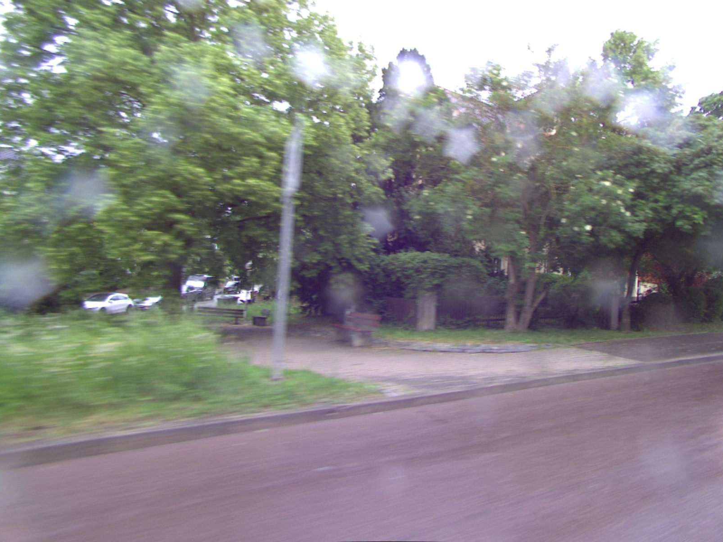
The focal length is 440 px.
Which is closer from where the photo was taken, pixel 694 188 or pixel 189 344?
pixel 189 344

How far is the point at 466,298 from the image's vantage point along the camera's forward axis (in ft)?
43.9

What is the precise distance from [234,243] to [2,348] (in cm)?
871

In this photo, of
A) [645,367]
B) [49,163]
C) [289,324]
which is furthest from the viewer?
[289,324]

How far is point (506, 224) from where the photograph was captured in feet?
31.8

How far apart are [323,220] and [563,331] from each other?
7.54m

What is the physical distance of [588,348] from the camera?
8.69 meters

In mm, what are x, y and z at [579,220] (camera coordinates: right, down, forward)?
(4623, -1025, 9159)

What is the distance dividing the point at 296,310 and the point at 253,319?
10.5ft

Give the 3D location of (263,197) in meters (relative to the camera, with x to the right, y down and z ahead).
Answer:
(-2.14, -1.56, 10.00)

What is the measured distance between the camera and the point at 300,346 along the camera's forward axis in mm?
10147

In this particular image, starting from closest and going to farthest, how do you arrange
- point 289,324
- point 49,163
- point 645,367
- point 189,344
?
point 189,344, point 645,367, point 49,163, point 289,324

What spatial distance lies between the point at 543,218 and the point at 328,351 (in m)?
6.40

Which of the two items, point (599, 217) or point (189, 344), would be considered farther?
point (599, 217)

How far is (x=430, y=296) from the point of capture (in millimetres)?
12666

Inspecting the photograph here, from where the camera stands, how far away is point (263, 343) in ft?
36.6

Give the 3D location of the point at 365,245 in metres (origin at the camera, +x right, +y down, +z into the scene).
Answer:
(0.16, -0.82, 14.67)

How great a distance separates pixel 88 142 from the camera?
10.7 meters

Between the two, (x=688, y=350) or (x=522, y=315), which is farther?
(x=522, y=315)

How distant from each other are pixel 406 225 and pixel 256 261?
6334 millimetres

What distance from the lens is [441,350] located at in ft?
30.2

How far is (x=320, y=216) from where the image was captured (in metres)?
13.6

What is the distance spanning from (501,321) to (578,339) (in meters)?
4.19
